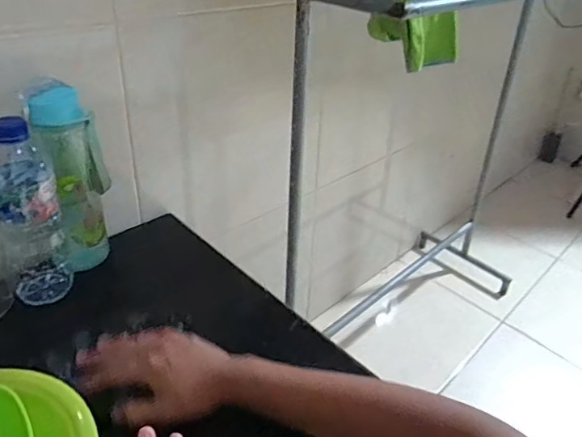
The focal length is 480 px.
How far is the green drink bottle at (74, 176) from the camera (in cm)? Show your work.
Edge pixels: (46, 81), (101, 264)
Actual size ≈ 23.0 cm
Apparent size = sqrt((101 - 46)^2 + (264 - 81)^2) = 191 px
Depth = focal length * actual size / apparent size = 480 * 23.0 / 191 = 57.8 cm
